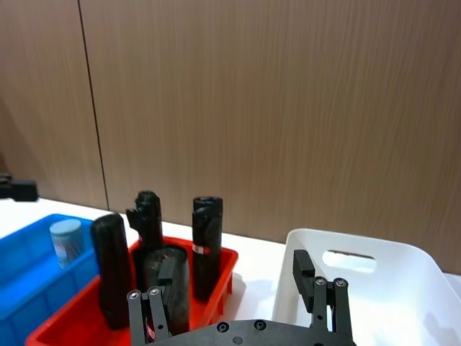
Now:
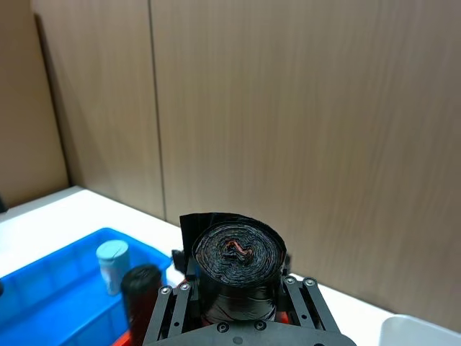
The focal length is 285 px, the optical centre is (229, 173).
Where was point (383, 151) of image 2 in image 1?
[282, 122]
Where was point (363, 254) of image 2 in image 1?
[278, 205]
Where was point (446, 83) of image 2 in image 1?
[314, 71]
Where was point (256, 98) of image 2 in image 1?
[184, 89]
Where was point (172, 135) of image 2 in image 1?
[111, 127]
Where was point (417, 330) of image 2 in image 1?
[311, 236]
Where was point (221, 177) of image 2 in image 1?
[160, 160]
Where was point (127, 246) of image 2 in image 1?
[80, 222]
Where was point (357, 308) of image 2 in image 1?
[279, 248]
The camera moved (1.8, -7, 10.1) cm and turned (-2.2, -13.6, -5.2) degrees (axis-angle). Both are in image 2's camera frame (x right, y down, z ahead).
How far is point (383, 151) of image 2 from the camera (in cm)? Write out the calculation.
Same point in image 1: (282, 122)
Lens distortion: small
With the camera's turn undone = (282, 122) rotated by (2.2, 13.6, 5.2) degrees = (363, 115)
Shift in y = 115 - 151 = -36 px
Pixels from centre = 115 - 173 = -58 px
Depth = (focal length * move down - pixels from centre * move ahead) / shift = (285 * (-7) - (-58) * 10.1) / (-36) = (-1995 - (-585.8)) / (-36) = -1409.2 / (-36) = 39.1 cm
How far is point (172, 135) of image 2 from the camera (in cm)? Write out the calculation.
Same point in image 1: (111, 127)
Lens distortion: small
With the camera's turn undone = (111, 127) rotated by (2.2, 13.6, 5.2) degrees = (189, 112)
Shift in y = 112 - 135 = -23 px
Pixels from centre = 112 - 173 = -61 px
Depth = (focal length * move down - pixels from centre * move ahead) / shift = (285 * (-7) - (-61) * 10.1) / (-23) = (-1995 - (-616.1)) / (-23) = -1378.9 / (-23) = 60.0 cm
